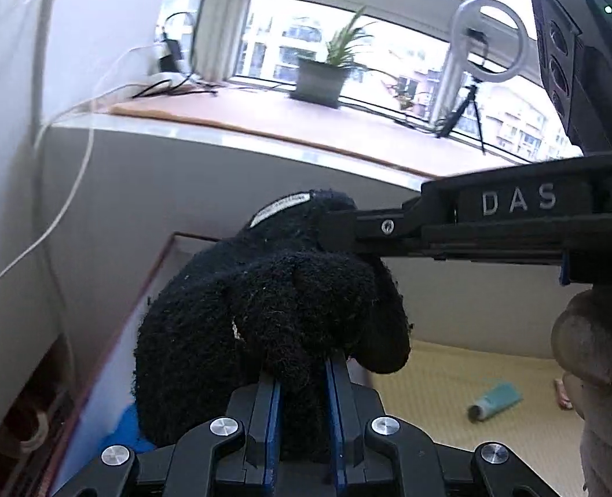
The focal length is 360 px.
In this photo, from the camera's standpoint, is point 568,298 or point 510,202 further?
point 568,298

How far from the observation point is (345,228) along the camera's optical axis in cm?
13.4

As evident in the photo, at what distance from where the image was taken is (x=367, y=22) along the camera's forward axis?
0.87 m

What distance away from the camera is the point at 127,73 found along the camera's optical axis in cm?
47.7

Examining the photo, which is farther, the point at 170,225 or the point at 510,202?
the point at 170,225

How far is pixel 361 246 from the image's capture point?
13.0 cm

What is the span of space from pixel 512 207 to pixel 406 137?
656 mm

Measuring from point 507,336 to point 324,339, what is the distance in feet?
1.43

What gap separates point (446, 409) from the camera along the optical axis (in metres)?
0.35

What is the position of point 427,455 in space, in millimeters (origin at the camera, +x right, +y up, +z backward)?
(26, -44, -64)

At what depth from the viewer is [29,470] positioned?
358 millimetres

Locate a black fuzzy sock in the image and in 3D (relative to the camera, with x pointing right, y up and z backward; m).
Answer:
(277, 304), at (-0.009, -0.017, -0.108)

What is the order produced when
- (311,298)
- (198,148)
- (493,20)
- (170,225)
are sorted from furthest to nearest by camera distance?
(493,20) → (170,225) → (198,148) → (311,298)

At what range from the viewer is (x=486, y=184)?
0.269ft

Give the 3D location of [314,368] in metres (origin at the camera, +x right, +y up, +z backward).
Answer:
(0.003, -0.037, -0.107)

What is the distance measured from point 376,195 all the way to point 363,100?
2.368 ft

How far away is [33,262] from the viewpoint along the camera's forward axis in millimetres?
370

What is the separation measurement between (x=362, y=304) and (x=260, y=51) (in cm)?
105.7
